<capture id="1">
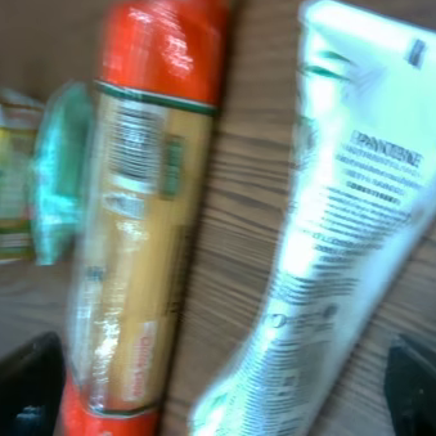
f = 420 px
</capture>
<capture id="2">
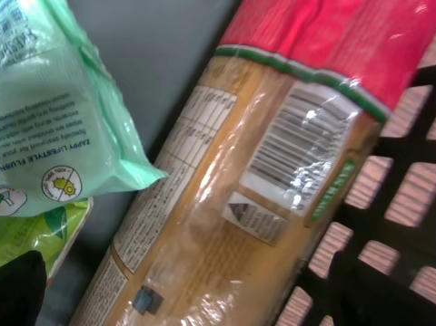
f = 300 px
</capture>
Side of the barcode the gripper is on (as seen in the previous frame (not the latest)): right
